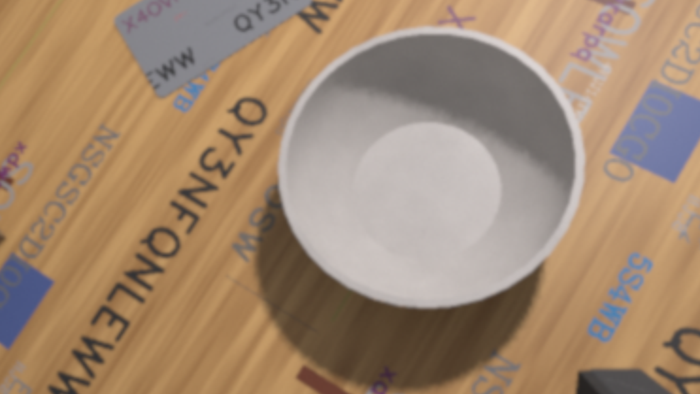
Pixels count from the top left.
Q1. Depth of the card seen at (x=212, y=12) from the viewer? Report lengths in m.
A1. Approx. 0.370 m.

Q2. Let me know whether point (x=250, y=153) is farther from the camera than 0.19 m.
A2. Yes.

Q3. Depth of point (x=263, y=246) from the viewer? Report lengths in m.
A3. Approx. 0.331 m.

Q4. Range to point (x=417, y=366)? Report lengths in m.
A4. Approx. 0.309 m.

Q5. The bowl seen at (x=431, y=166) from the card seen at (x=212, y=12), distance? Report lengths in m.
A5. Approx. 0.132 m.

